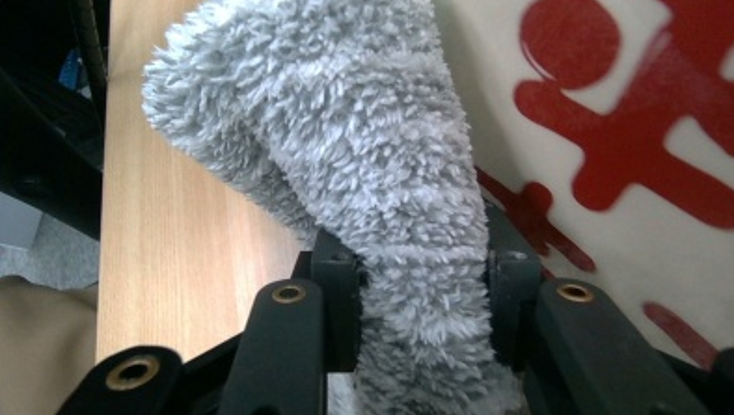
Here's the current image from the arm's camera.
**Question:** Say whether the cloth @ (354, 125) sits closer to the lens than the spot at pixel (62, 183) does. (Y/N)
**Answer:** Y

